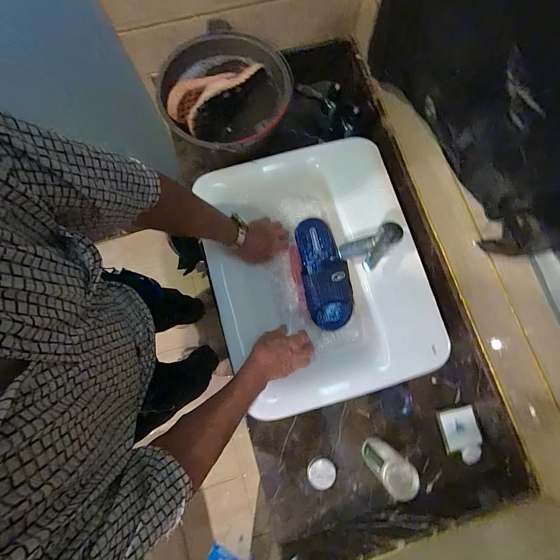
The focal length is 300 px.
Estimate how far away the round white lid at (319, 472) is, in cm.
65.7
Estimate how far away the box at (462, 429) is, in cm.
66.9
